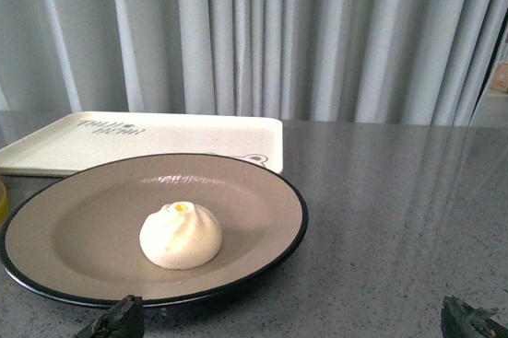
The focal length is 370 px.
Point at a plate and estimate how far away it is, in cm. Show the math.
Pixel: (68, 243)
Edge pixels: (1, 230), (305, 230)
Size in the image = 305 - 1 = 304 px
Actual size ~ 21.1 cm
Depth = focal length * actual size / size in the image = 370 * 21.1 / 304 = 25.7 cm
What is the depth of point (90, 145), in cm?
56.1
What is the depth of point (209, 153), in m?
0.534
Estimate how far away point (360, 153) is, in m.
0.553
